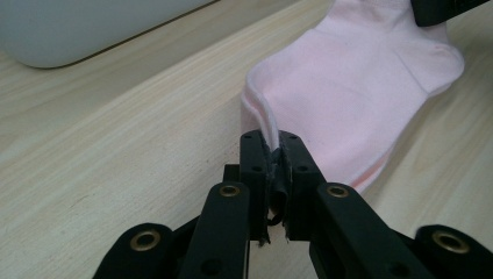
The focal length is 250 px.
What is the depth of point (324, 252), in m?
0.069
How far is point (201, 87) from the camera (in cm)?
17.3
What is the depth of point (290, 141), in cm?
9.3
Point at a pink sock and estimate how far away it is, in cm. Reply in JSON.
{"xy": [340, 90], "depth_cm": 14.8}
